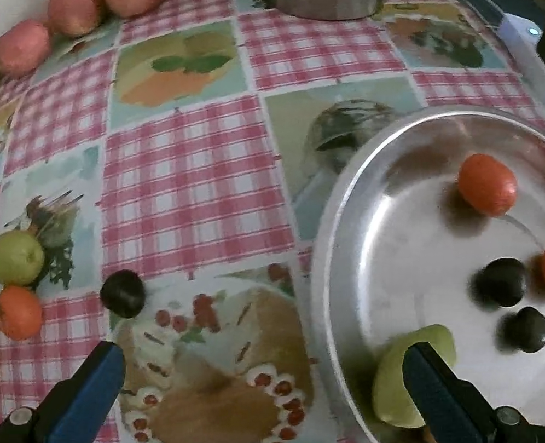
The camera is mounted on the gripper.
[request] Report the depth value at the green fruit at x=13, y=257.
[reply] 6.8 in
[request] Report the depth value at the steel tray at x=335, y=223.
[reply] 6.3 in
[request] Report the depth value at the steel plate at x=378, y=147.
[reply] 6.8 in
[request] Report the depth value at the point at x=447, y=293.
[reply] 6.8 in
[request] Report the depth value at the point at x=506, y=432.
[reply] 2.1 in
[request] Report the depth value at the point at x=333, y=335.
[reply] 5.5 in
